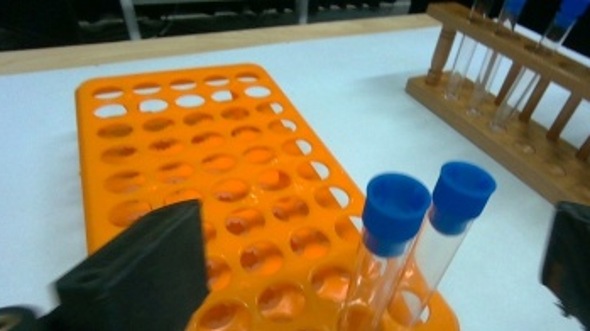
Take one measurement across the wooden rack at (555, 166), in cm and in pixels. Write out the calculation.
Physical size ≈ 9.2 cm
Edges: (519, 176), (575, 61)
Size in pixels = √((575 − 519)² + (176 − 61)²) = 128 px
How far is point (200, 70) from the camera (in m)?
0.263
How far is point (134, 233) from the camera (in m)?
0.071
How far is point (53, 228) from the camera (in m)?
0.210
